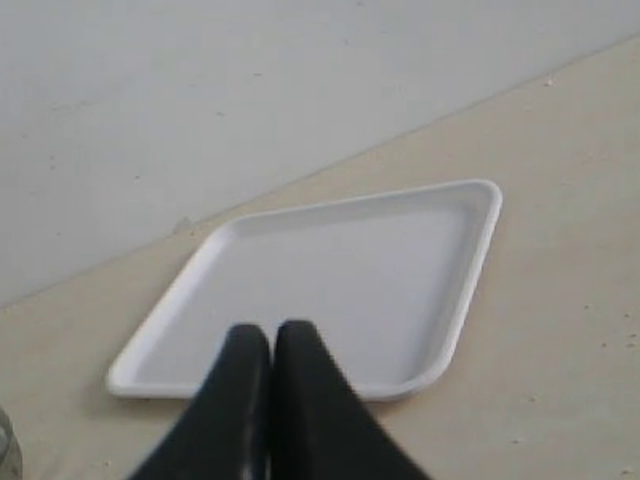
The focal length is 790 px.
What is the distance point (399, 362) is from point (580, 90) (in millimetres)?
297

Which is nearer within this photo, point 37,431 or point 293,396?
point 293,396

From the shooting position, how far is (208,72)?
0.650 m

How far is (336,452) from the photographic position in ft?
0.274

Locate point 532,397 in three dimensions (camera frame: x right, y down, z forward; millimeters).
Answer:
(101, 74, 394)

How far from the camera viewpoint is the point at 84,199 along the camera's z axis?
70.2 cm

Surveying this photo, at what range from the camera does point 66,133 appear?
668 millimetres

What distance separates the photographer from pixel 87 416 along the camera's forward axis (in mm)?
543

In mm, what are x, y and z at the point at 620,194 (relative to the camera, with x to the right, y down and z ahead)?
(182, -29, 494)

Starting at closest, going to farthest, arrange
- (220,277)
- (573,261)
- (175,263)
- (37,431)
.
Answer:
(573,261)
(37,431)
(220,277)
(175,263)

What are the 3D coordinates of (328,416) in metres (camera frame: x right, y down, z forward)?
(0.001, 0.020, 0.090)

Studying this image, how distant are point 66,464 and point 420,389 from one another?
9.36 inches

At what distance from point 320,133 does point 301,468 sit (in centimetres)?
61.4

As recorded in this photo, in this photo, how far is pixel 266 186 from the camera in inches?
27.93

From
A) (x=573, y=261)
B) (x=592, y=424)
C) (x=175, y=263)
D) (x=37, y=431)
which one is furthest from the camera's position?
(x=175, y=263)

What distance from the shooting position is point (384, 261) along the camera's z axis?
540 mm

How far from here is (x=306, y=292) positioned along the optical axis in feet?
1.804

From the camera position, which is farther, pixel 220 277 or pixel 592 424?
pixel 220 277

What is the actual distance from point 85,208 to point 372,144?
0.265m

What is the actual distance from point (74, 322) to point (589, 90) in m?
0.458

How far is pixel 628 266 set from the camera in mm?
440

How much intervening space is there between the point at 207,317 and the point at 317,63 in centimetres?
23.2

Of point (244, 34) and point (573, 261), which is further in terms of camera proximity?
point (244, 34)
